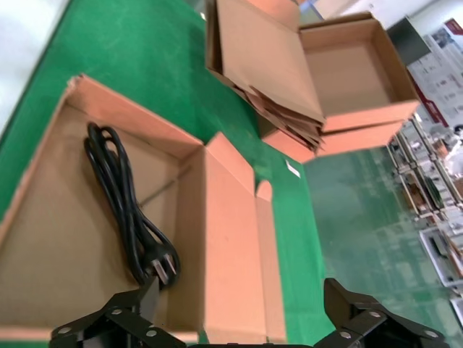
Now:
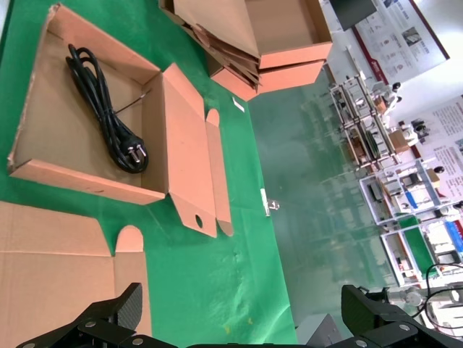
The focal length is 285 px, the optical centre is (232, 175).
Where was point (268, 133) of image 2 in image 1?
[315, 181]
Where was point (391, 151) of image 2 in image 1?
[457, 200]
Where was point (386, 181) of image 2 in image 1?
[452, 234]
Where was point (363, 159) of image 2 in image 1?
[422, 208]
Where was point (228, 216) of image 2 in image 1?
[283, 329]
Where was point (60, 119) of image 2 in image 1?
[65, 223]
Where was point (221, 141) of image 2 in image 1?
[274, 221]
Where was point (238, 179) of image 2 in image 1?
[294, 270]
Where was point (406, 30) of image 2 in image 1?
out of view
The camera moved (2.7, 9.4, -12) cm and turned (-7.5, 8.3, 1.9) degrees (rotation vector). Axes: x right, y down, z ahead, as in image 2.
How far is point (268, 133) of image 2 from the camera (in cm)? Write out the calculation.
In image 1: (315, 181)
Lens distortion: small
Corrected for the turn = (315, 181) rotated by (7.5, -8.3, -1.9) degrees = (272, 142)
Shift in y = 142 - 133 = 9 px, too small to triangulate
Estimated depth ~ 269.8 cm
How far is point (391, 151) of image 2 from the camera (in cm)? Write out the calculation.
In image 1: (457, 200)
Lens distortion: small
Corrected for the turn = (457, 200) rotated by (7.5, -8.3, -1.9) degrees = (396, 156)
Shift in x = 396 - 391 = 5 px, too small to triangulate
Estimated depth ~ 428.6 cm
